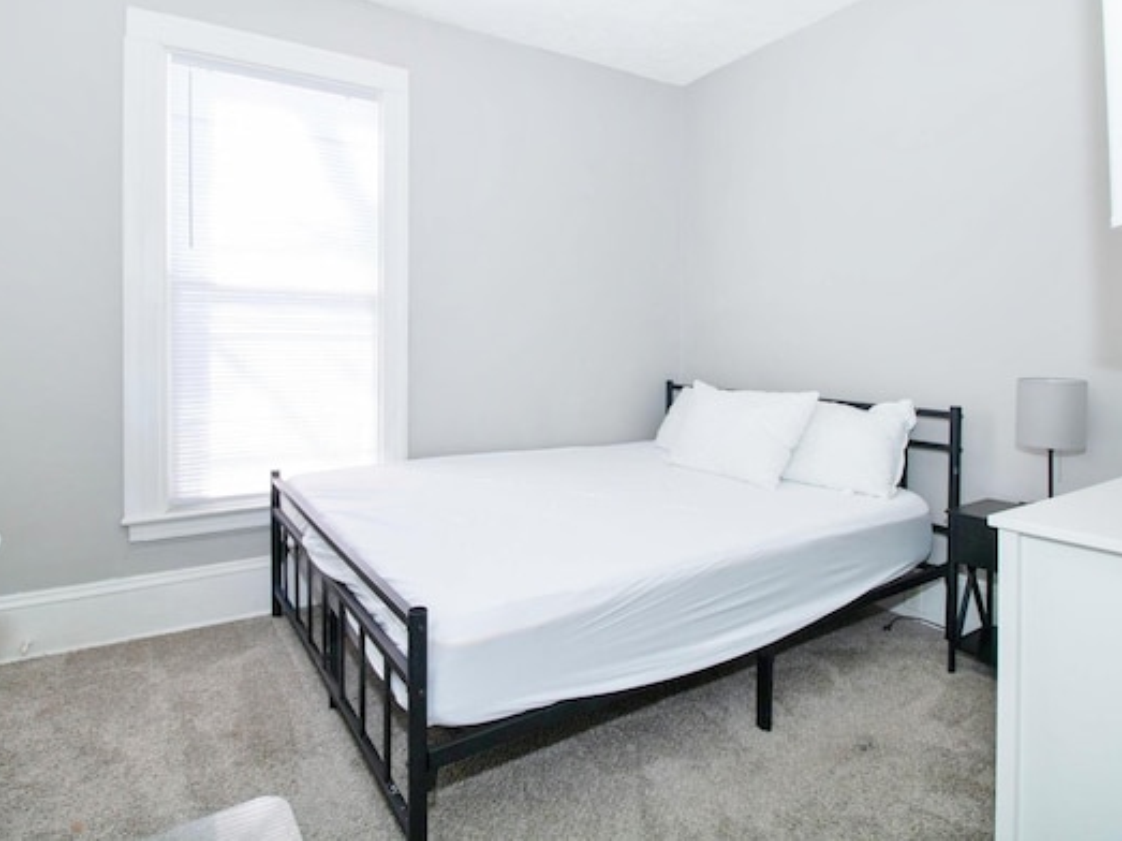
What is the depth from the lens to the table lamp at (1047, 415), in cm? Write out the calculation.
Opposite edges: (1051, 377), (1051, 452)
True span across the line of sight ≈ 24.1 cm
Span in pixels = 452 - 377 = 75 px
Focal length ≈ 650 px
Distance from the camera = focal length * true span / span in pixels = 650 * 24.1 / 75 = 208.9 cm
